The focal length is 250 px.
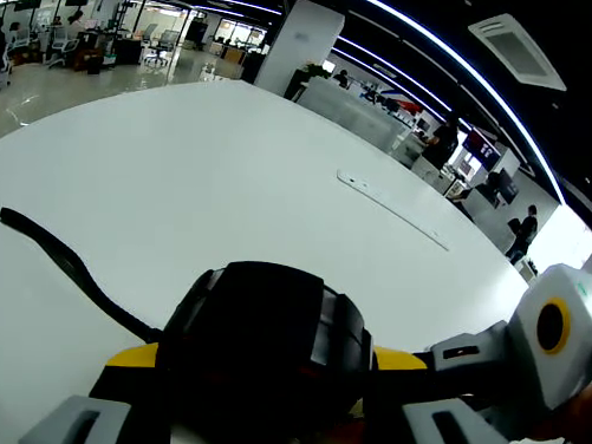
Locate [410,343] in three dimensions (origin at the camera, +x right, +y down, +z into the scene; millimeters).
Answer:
(115, 116, 205)

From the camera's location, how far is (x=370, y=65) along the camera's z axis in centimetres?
504.3

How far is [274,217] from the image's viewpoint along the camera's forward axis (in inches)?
10.11

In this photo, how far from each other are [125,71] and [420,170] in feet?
15.116

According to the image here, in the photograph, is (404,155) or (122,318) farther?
(404,155)

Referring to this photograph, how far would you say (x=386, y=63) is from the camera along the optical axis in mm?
4742

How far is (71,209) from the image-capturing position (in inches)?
5.50

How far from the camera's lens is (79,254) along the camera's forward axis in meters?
0.121

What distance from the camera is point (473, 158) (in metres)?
2.928

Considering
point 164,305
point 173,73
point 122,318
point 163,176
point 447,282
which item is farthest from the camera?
point 173,73

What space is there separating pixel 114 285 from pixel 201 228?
0.089 m

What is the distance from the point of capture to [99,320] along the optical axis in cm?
10.2

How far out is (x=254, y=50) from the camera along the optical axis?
457.3 cm

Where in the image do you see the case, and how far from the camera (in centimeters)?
(258,337), 6.3 centimeters

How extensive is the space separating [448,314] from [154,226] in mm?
361

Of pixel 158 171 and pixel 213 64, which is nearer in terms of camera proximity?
pixel 158 171

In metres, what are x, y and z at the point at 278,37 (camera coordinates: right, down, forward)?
(-0.273, -3.774, 4.043)

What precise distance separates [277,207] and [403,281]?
0.179 m
